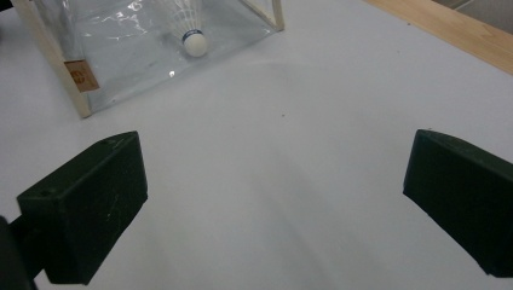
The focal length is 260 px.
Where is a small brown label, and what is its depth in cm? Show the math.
Location: (79, 69)
Endpoints: (74, 60), (89, 89)
Size in the image = √((89 - 74)² + (89 - 60)²) = 33 px
Actual size ≈ 2.9 cm
Depth = focal length × actual size / size in the image = 260 × 2.9 / 33 = 22.8 cm
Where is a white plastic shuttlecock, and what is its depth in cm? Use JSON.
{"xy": [182, 15], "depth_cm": 35.1}
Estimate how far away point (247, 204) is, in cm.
20.3
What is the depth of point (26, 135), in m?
0.26
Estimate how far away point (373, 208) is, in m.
0.19
